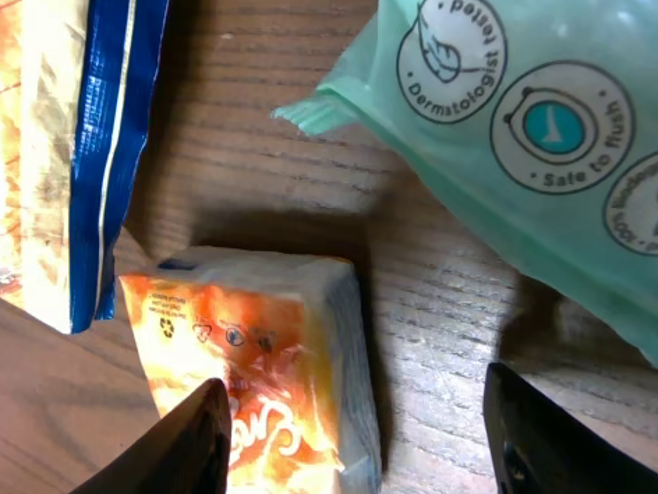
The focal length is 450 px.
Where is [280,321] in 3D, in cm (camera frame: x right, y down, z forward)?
(-0.9, 1.4, 8.6)

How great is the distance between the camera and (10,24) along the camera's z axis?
0.237ft

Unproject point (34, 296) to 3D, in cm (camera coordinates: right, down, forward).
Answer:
(-6.9, 1.2, 10.8)

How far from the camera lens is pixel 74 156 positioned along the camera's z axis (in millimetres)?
92

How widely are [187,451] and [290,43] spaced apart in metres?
0.078

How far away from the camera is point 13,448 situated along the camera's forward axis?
0.225 meters

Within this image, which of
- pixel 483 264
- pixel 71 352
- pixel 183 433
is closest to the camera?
pixel 183 433

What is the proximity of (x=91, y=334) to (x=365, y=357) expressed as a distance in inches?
4.21

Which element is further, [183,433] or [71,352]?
[71,352]

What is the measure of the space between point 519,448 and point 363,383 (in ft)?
0.151

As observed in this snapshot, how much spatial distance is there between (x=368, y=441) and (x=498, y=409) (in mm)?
43

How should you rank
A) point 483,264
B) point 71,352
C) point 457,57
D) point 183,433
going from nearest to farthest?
1. point 457,57
2. point 183,433
3. point 483,264
4. point 71,352

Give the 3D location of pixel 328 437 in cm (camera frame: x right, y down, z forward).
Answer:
(0.0, 3.8, 9.0)

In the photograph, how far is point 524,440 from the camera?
0.217ft

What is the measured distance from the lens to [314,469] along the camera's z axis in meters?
0.094

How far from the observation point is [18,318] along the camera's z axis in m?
0.180

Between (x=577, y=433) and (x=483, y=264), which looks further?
(x=483, y=264)

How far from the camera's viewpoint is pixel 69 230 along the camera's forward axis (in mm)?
102

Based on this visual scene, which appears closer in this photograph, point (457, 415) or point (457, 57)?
point (457, 57)

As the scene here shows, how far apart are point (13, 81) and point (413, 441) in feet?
0.378

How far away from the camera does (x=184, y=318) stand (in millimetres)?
97

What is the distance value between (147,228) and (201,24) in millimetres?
58

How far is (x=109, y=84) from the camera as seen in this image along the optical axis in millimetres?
86
